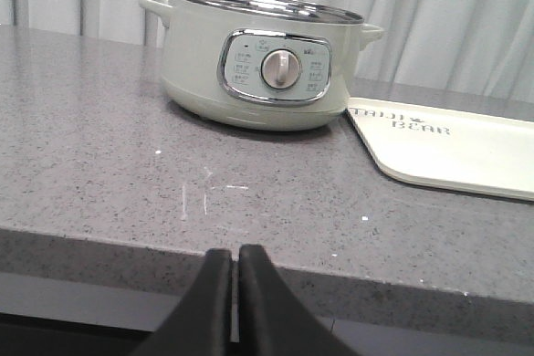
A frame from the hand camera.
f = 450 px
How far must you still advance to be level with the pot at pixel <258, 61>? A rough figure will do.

37 cm

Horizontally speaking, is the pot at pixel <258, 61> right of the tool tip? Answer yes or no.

yes

